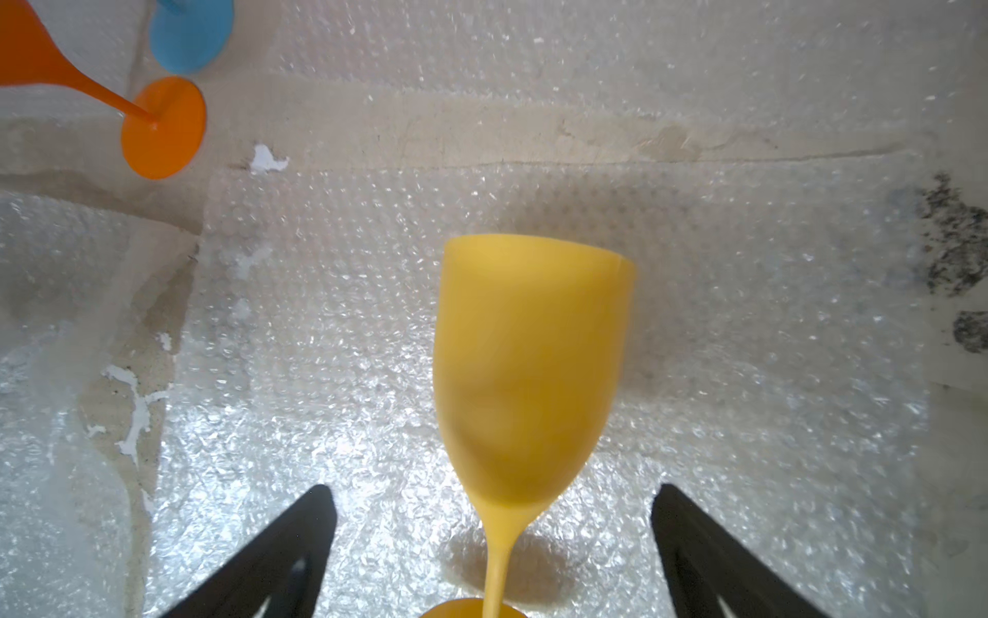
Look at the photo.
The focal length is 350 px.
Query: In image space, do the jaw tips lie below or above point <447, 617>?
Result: Above.
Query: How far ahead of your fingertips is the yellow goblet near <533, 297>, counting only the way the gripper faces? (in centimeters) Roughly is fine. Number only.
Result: 4
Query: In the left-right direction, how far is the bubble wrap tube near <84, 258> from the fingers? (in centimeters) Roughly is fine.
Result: 31 to the left
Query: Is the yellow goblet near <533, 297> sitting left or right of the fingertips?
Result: right
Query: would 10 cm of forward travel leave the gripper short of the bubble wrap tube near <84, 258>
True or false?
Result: True.
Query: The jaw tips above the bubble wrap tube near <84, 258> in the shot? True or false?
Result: False.
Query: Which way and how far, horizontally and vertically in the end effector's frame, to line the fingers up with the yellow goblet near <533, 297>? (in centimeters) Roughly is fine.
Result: 1 to the right, then 4 up
